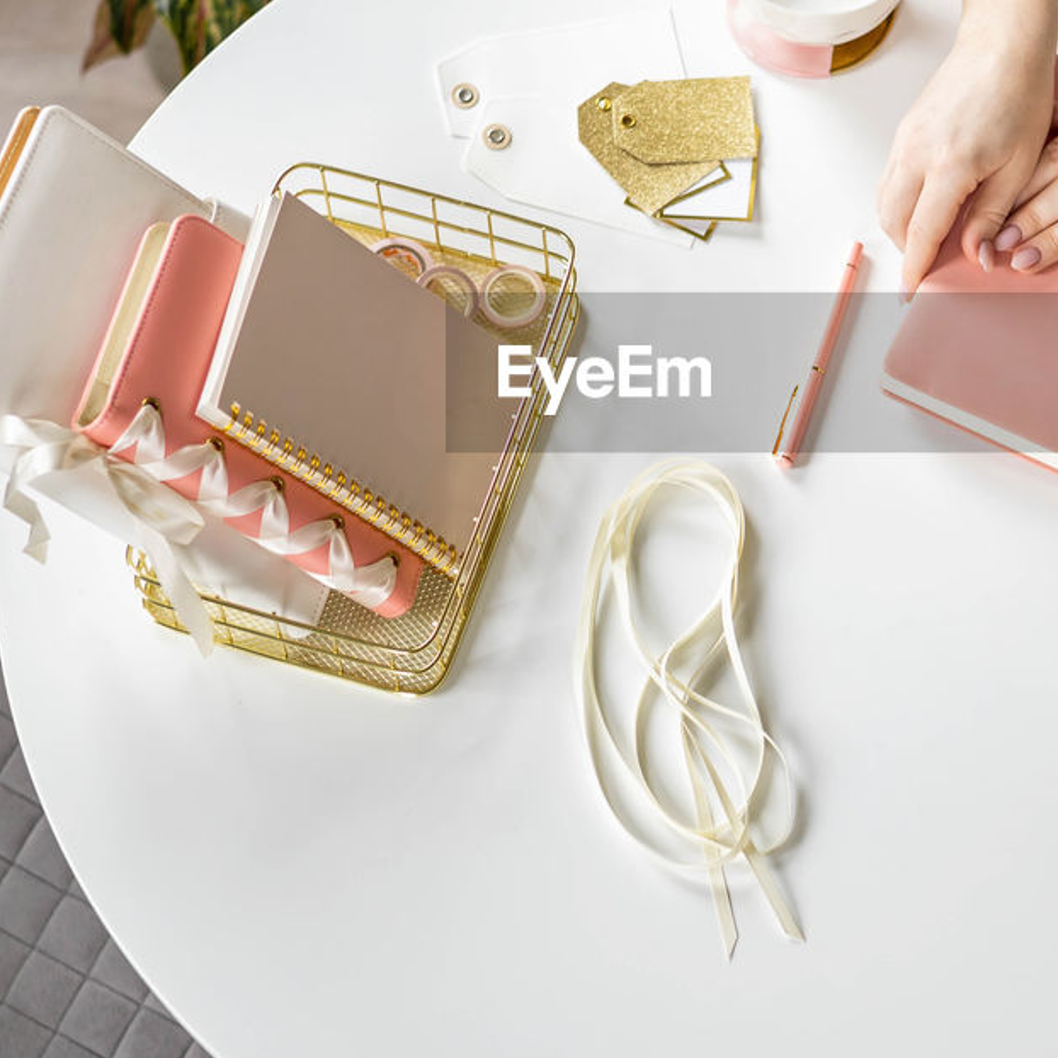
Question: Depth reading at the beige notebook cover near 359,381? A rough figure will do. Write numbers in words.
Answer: Ninety-nine centimetres

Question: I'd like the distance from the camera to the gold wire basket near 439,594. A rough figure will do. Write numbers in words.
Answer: One hundred five centimetres

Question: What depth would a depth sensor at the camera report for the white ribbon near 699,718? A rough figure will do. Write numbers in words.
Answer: One hundred three centimetres

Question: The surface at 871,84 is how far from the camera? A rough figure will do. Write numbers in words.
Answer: One hundred fifteen centimetres

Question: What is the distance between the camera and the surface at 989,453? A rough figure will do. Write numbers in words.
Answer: One hundred eight centimetres

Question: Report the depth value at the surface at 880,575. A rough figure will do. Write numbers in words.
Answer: One hundred six centimetres

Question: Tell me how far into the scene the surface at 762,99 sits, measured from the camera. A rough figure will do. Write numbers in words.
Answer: One hundred fifteen centimetres

